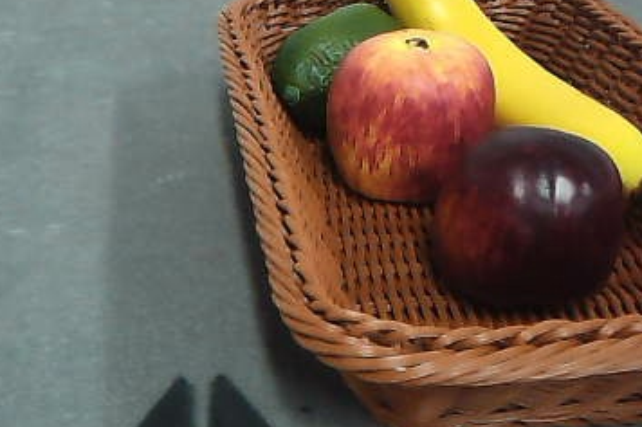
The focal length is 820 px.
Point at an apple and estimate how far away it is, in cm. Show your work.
Location: (412, 90)
Opposite edges: (410, 29), (410, 200)
Span in pixels = 200 - 29 = 171 px
Physical span ≈ 7.1 cm
Distance from the camera = focal length × physical span / span in pixels = 820 × 7.1 / 171 = 34.0 cm
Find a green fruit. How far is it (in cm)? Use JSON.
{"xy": [311, 54], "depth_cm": 39.0}
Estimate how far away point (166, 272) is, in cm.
34.1
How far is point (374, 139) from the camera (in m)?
0.333
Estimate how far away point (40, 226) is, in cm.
37.3
